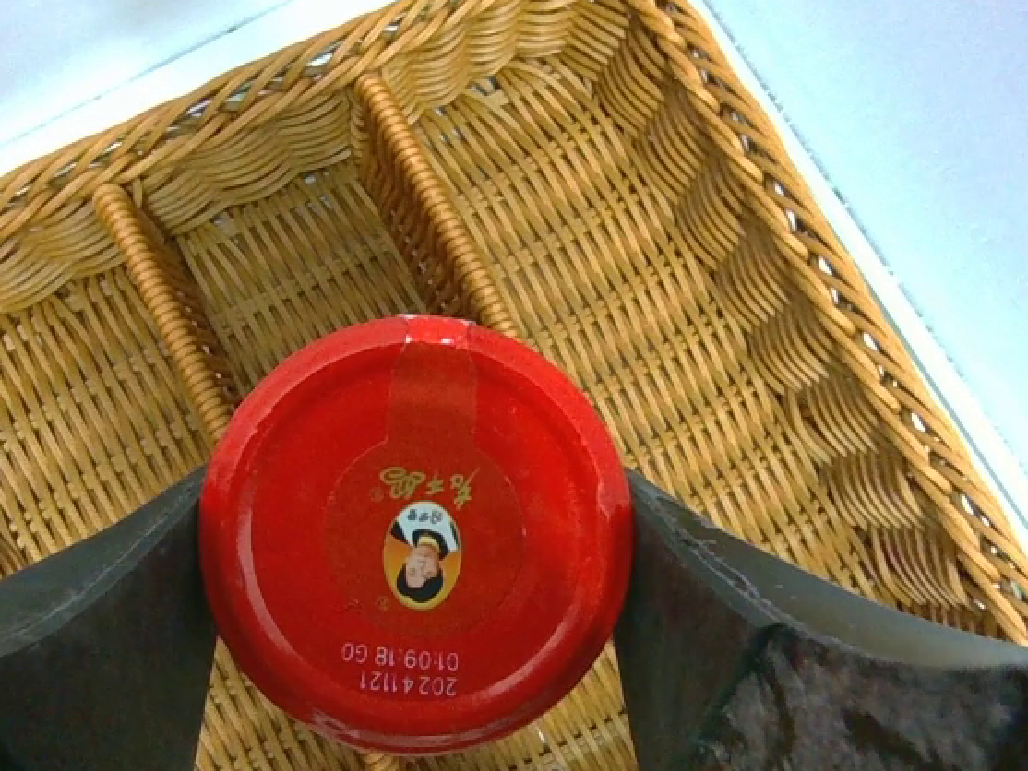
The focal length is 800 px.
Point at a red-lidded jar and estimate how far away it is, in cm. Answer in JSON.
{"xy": [416, 497], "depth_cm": 11.9}
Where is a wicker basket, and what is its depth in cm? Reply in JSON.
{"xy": [497, 161], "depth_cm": 30.1}
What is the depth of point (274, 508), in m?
0.118
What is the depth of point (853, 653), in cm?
6.3
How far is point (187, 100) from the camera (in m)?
0.243
